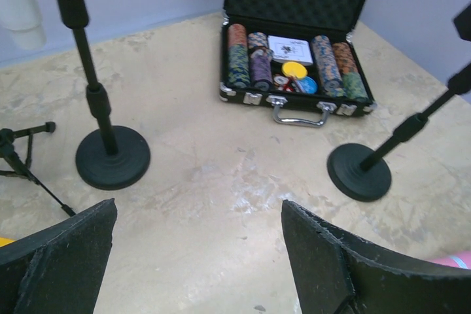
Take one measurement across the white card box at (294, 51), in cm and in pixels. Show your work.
Real span ≈ 8.9 cm
Opposite edges: (269, 48), (310, 53)
Span in the image = √((310 − 269)² + (53 − 48)²) = 41 px
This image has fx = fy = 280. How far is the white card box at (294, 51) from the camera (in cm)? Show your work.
Distance = focal length × real span / span in the image = 280 × 8.9 / 41 = 60.8 cm
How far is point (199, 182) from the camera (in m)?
0.434
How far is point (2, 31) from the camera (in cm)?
48.7
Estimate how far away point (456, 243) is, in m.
0.440
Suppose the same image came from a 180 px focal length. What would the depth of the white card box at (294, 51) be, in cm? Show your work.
Distance = focal length × real span / span in the image = 180 × 8.9 / 41 = 39.1 cm
